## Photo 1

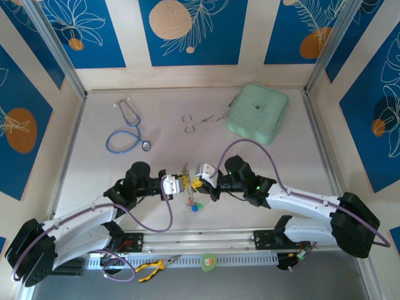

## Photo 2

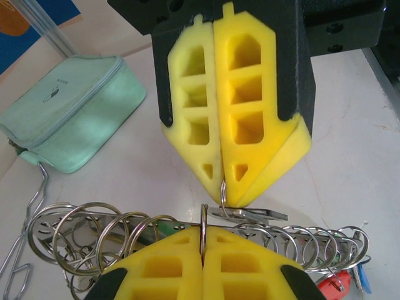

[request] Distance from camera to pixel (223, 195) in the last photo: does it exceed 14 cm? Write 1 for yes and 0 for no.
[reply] 0
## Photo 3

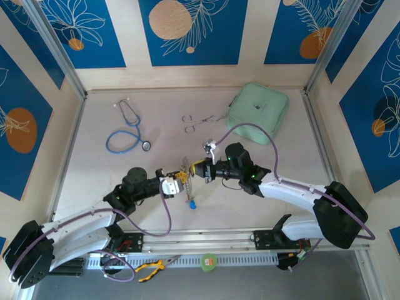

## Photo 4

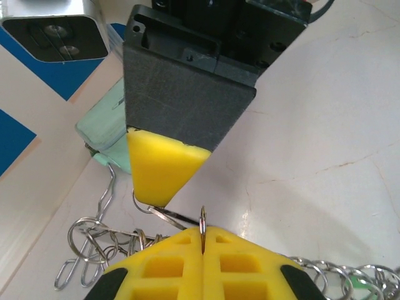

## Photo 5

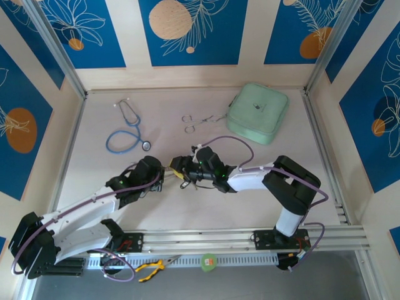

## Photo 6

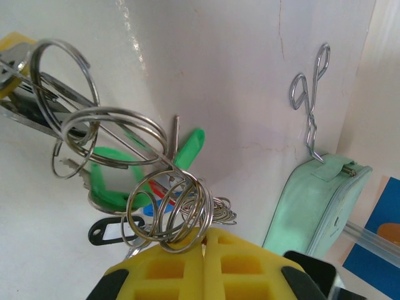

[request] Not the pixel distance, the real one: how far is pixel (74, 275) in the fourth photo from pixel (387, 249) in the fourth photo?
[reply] 40.7 cm
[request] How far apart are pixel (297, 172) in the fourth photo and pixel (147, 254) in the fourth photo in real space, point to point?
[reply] 24.0 cm
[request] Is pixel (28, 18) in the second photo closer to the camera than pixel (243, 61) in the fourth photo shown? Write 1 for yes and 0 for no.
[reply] 0
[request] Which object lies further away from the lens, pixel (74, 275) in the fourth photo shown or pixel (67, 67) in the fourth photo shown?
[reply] Pixel (67, 67) in the fourth photo shown
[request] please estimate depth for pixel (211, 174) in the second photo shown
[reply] 8.8 cm
